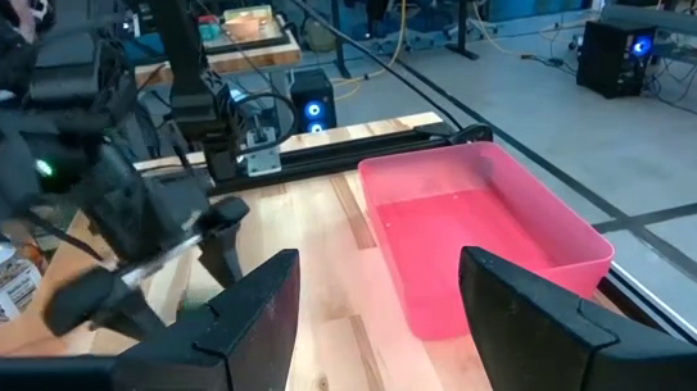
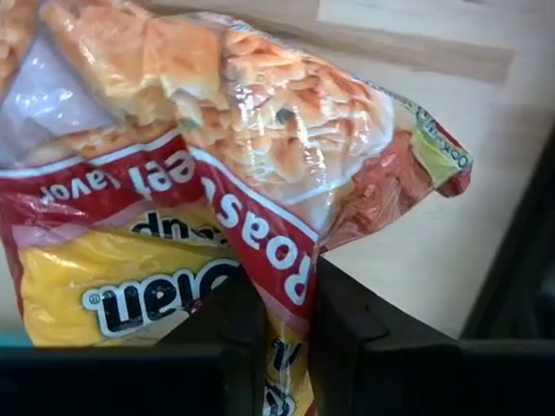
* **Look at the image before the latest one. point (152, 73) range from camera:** 1.6 m
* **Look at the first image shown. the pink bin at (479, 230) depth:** 0.5 m
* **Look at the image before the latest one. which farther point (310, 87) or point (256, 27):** point (310, 87)
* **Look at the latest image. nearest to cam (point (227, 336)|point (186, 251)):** point (227, 336)
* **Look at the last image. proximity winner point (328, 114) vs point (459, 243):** point (328, 114)
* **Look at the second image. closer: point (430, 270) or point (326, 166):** point (326, 166)
